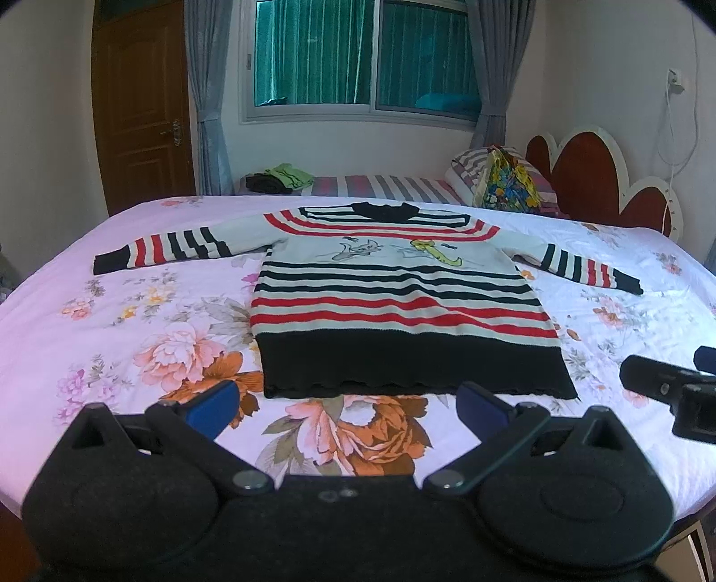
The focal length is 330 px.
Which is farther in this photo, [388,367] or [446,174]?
[446,174]

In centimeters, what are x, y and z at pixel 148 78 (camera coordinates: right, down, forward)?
(-131.0, -146.0, 145.1)

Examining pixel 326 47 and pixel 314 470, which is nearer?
pixel 314 470

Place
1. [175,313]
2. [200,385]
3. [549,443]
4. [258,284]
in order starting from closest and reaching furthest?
[549,443] → [200,385] → [175,313] → [258,284]

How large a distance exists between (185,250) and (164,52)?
6.412 feet

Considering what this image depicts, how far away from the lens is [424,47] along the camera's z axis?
1596 mm

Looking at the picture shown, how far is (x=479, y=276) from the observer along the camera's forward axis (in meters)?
0.500

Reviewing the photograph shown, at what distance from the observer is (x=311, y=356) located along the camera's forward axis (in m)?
0.339

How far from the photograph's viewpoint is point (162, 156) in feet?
5.771

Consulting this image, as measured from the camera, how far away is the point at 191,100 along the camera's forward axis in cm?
158.6

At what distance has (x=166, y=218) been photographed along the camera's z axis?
65.3cm

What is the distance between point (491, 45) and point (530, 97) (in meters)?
0.456

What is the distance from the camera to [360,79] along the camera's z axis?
1.720 meters

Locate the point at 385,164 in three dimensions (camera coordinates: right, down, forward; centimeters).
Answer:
(21.7, -89.6, 197.7)

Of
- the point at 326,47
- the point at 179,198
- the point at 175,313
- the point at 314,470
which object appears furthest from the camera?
the point at 326,47

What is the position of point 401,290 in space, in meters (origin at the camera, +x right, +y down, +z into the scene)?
(0.069, -0.020, 0.455)

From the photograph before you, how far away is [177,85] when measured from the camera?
1.519 metres

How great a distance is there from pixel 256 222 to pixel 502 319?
0.480 m

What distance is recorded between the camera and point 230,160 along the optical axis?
185.3 cm

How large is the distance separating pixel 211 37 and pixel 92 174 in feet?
4.203

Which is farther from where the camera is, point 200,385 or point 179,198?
point 179,198

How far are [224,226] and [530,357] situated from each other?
0.573 meters

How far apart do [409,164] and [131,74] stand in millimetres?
2000
